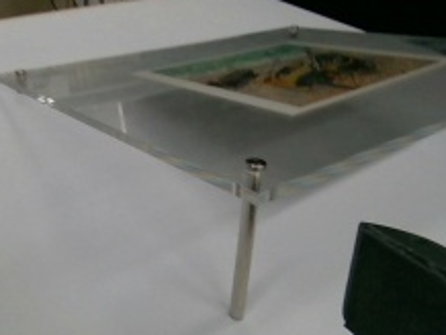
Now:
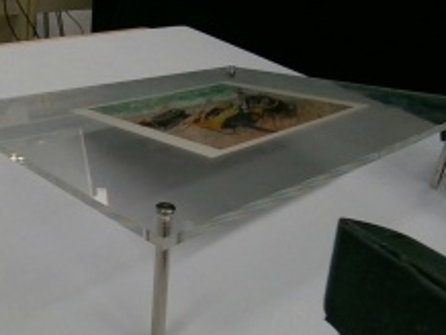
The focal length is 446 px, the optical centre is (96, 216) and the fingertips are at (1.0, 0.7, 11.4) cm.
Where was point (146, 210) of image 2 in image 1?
[233, 167]
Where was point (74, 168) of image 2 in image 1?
[147, 129]
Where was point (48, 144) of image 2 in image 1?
[115, 106]
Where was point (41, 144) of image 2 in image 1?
[109, 105]
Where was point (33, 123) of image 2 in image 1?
[96, 87]
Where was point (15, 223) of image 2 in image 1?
[82, 188]
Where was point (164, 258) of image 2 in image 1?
[251, 217]
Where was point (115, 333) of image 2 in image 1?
[193, 298]
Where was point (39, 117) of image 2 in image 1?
[101, 81]
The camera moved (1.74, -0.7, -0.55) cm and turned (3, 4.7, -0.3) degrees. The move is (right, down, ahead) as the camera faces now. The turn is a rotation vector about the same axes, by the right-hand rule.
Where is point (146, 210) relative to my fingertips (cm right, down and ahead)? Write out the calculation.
Match in image 1: (233, 167)
Lens distortion: small
Corrected for the turn = (233, 167) rotated by (-3, -4.7, 0.3) degrees = (194, 192)
Shift in x = 194 - 146 = 48 px
Pixels from centre = 194 - 96 = 98 px
Depth = (focal length · move right - pixels from centre · move ahead) / shift = (446 · 1.74 - 98 · (-0.55)) / 48 = (776.04 - (-53.9)) / 48 = 829.94 / 48 = 17.3 cm
Right of the camera = (x - centre x) · depth / focal length = (146 - 96) · 17.3 / 446 = 1.9 cm
Down from the camera = (y - centre y) · depth / focal length = (210 - 216) · 17.3 / 446 = -0.2 cm
Offset = (right, down, depth) - fingertips = (1.9, -0.2, 17.3) - (1.0, 0.7, 11.4) = (0.9, -0.9, 5.9) cm
Between the fingers? no
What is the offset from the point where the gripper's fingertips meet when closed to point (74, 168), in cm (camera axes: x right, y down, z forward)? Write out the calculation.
Match in image 1: (147, 129)
Lens distortion: small
Corrected for the turn = (147, 129) rotated by (-3, -4.7, 0.3) degrees = (110, 154)
Shift in x = 110 - 74 = 36 px
Pixels from centre = 110 - 96 = 14 px
Depth = (focal length · move right - pixels from centre · move ahead) / shift = (446 · 1.74 - 14 · (-0.55)) / 36 = (776.04 - (-7.7)) / 36 = 783.74 / 36 = 21.8 cm
Right of the camera = (x - centre x) · depth / focal length = (74 - 96) · 21.8 / 446 = -1.1 cm
Down from the camera = (y - centre y) · depth / focal length = (168 - 216) · 21.8 / 446 = -2.3 cm
Offset = (right, down, depth) - fingertips = (-1.1, -2.3, 21.8) - (1.0, 0.7, 11.4) = (-2.1, -3.0, 10.4) cm
Between the fingers? no
